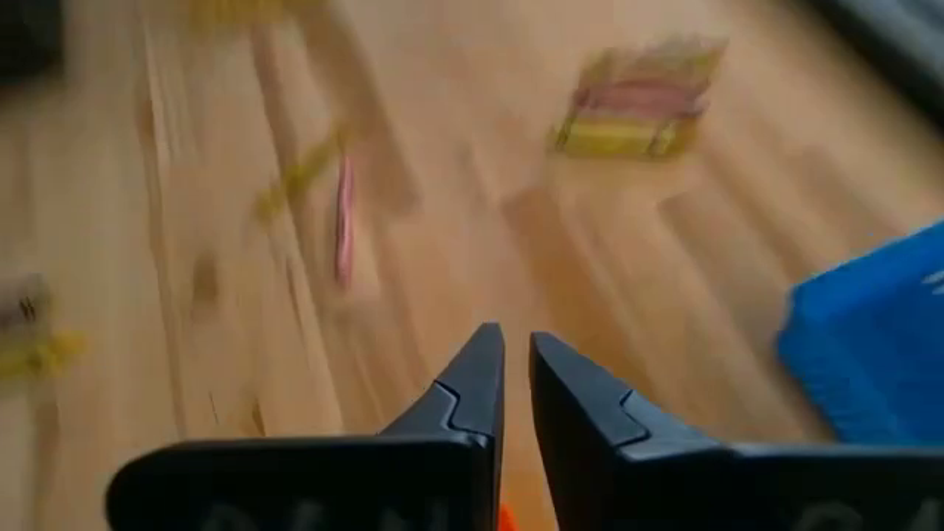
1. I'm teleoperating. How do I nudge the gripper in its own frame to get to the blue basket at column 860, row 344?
Move the gripper 0.193 metres right, 0.073 metres down and 0.128 metres forward.
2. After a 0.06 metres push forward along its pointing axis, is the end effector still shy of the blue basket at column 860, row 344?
yep
